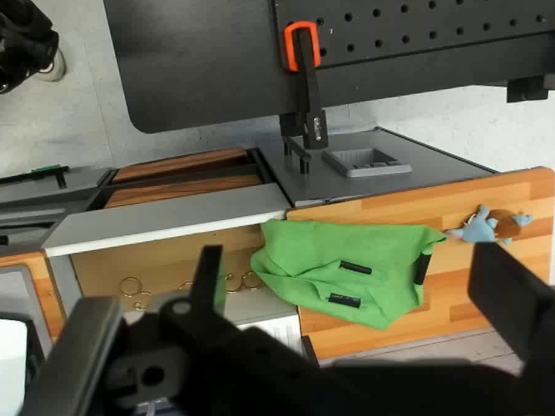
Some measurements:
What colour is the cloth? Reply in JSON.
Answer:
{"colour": "green"}
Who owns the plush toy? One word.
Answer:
Unknown
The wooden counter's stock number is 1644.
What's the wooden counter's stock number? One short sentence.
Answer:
The wooden counter's stock number is 1644.
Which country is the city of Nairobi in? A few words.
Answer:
It's in Kenya.
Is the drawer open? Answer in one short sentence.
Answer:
Yes, the drawer is open.
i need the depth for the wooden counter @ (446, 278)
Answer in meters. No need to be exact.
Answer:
Roughly 0.73 m
